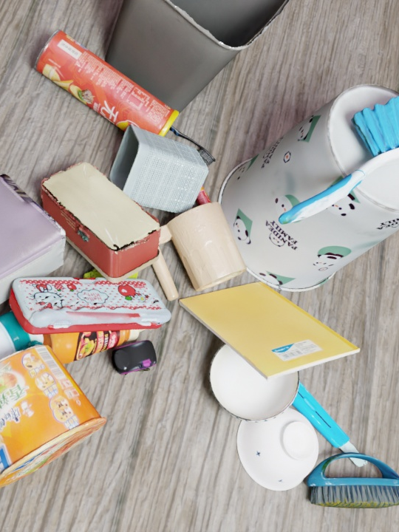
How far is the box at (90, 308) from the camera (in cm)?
83.4
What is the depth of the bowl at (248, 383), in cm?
91.1
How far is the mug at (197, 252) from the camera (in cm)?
95.9
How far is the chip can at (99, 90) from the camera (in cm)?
100.1
